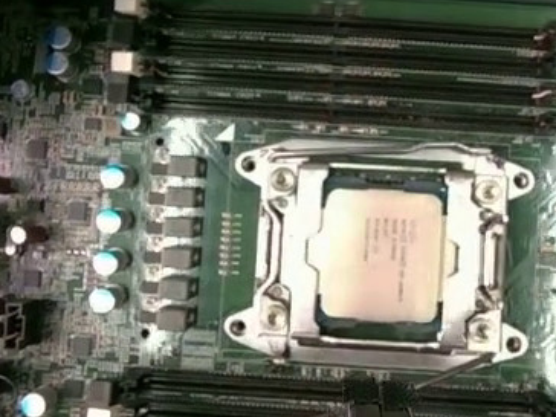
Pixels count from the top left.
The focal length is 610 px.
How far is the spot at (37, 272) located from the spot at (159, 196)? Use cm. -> Around 5.0cm, point to point.
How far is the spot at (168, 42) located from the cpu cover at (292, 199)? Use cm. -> Around 6.9cm, point to point.
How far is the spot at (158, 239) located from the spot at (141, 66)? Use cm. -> Around 5.9cm, point to point.
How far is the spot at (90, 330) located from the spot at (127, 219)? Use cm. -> Around 4.1cm, point to point.
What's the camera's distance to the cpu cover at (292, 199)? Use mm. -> Maybe 206mm.
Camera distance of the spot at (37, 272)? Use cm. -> Around 21.9cm.
